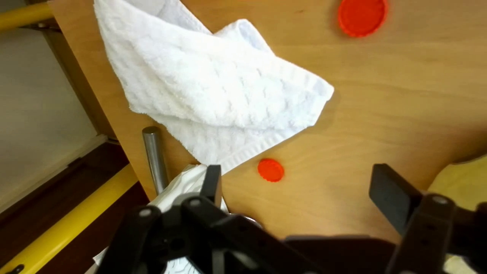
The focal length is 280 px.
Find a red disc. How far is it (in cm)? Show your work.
Position in the image: (362, 13)
Edges: (338, 18), (384, 18)
Apparent size = 384 − 338 = 46 px
Physical size ≈ 3.0 cm
Depth = focal length × physical size / apparent size = 280 × 3.0 / 46 = 18.3 cm
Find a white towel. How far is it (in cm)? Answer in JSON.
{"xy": [234, 99], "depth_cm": 25.7}
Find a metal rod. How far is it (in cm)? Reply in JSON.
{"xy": [151, 132], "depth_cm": 37.7}
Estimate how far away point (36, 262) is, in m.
0.651
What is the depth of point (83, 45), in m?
0.357
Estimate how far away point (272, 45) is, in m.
0.242
